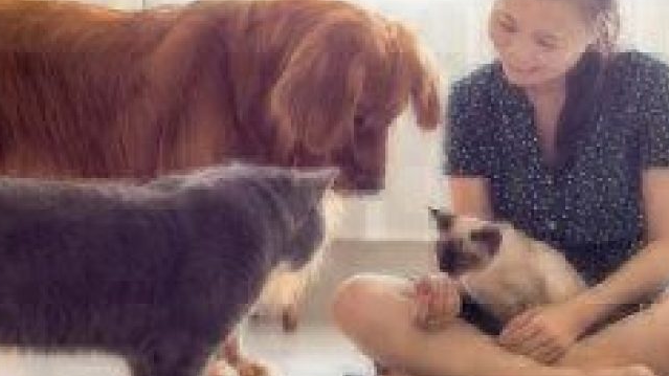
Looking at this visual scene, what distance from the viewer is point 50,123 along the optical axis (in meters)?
2.13

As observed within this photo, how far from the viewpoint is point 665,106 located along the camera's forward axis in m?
1.98

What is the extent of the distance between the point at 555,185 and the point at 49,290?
0.89 metres

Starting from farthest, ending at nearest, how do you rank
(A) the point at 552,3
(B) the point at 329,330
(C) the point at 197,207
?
(B) the point at 329,330
(A) the point at 552,3
(C) the point at 197,207

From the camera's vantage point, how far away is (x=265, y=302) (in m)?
2.16

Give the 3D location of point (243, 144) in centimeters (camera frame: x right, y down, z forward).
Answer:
(-14, -7, 211)

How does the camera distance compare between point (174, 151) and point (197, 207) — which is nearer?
point (197, 207)

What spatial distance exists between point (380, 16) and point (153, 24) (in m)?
0.35

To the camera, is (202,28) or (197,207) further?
(202,28)

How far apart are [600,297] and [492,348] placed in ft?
0.52

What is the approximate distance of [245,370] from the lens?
2.24m

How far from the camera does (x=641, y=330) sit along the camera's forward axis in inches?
73.7

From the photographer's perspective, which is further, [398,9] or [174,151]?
[398,9]

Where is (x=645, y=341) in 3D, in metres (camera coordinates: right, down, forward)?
(0.40, 0.20, 1.87)

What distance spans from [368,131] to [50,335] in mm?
851

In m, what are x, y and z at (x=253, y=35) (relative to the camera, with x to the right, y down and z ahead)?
(-0.12, -0.23, 2.11)

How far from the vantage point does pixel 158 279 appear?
1.41m

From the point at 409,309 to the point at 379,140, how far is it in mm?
307

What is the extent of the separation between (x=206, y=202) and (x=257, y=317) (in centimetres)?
240

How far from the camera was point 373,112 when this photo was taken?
7.00ft

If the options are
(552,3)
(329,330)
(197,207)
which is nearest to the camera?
(197,207)

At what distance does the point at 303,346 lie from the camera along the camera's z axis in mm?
3137

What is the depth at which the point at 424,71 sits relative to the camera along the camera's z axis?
2.20 metres
